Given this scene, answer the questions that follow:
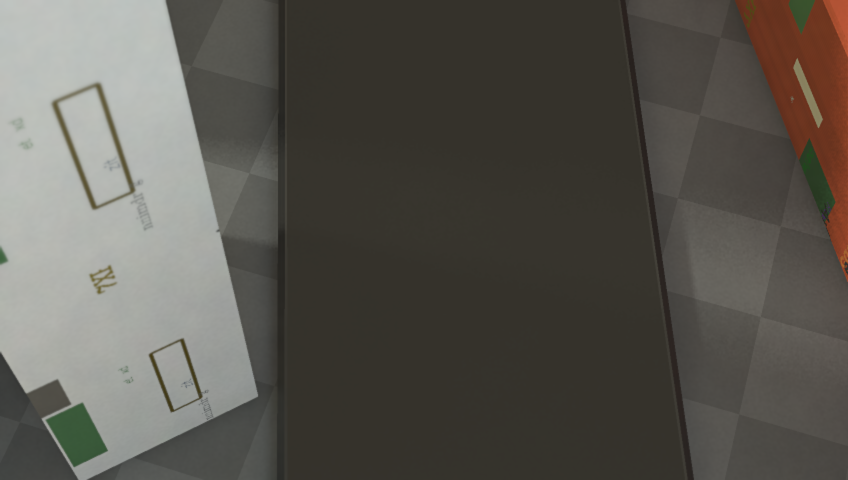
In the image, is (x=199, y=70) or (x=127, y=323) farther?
(x=199, y=70)

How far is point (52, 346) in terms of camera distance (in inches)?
8.61

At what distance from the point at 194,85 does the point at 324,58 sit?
30 millimetres

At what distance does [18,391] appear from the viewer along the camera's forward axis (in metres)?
0.274

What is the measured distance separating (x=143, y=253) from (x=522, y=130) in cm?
10.8

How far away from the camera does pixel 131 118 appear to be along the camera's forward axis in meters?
0.182

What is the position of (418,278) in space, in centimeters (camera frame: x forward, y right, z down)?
(27.8, -0.1, 0.8)

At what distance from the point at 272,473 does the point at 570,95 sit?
10.0cm

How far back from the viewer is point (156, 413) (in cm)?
25.7

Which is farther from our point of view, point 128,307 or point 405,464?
point 405,464

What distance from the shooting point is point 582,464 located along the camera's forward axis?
26.0cm

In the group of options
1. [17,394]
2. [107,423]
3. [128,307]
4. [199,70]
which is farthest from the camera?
[199,70]

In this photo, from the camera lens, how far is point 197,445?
0.269 metres

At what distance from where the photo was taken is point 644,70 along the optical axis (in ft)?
1.024

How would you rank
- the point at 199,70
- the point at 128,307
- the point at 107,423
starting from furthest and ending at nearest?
1. the point at 199,70
2. the point at 107,423
3. the point at 128,307

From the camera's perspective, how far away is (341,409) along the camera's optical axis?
26.4cm

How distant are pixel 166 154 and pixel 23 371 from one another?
51mm

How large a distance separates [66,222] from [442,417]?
3.72 inches

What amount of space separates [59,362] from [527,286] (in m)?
0.095

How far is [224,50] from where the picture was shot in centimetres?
31.3

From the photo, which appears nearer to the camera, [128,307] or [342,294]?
[128,307]

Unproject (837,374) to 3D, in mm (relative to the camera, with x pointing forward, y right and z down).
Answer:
(278, 81, 26)

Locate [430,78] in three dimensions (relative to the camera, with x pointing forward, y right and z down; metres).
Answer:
(0.300, 0.001, -0.034)
